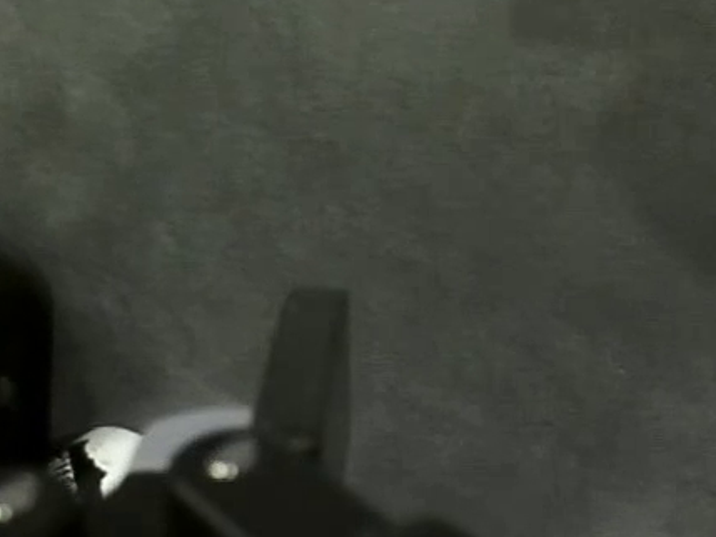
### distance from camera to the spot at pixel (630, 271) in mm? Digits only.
409

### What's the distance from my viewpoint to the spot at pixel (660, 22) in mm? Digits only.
361

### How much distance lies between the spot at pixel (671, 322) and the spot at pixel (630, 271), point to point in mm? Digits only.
23

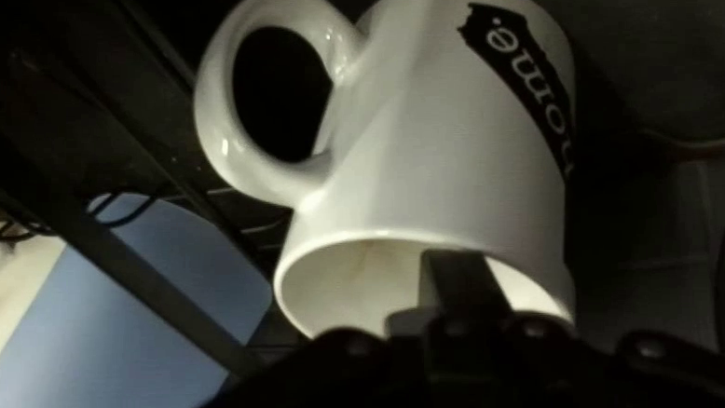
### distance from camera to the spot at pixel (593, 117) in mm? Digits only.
266

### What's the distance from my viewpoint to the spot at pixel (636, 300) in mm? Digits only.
253

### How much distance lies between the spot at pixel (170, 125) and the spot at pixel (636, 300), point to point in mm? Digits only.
181

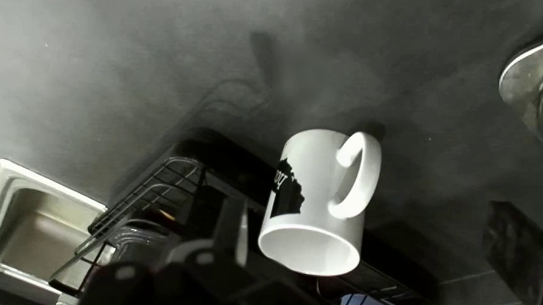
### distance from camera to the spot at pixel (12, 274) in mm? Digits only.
968

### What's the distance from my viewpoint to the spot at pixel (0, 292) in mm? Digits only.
1036

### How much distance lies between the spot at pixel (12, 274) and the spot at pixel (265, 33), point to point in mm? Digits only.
922

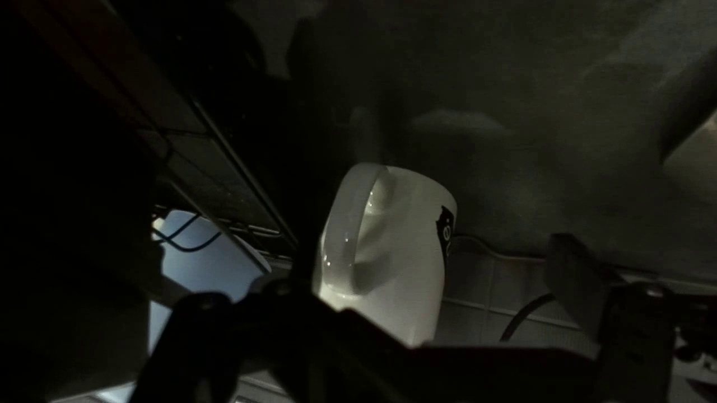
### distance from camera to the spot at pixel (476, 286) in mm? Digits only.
319

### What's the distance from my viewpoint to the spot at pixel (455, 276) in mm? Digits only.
327

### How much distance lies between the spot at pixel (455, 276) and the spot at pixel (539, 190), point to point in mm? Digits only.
111

